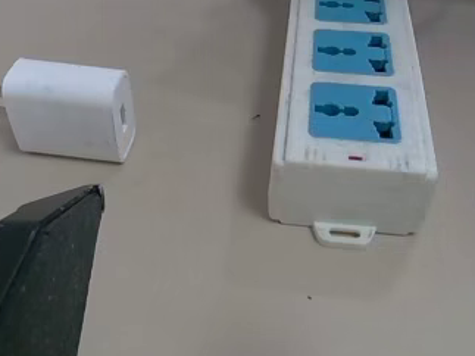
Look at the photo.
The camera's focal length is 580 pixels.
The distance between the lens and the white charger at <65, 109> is 22.5 cm.
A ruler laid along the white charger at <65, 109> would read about 5.2 cm.
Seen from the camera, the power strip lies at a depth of 19.7 cm.
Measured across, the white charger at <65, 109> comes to 3.6 cm.
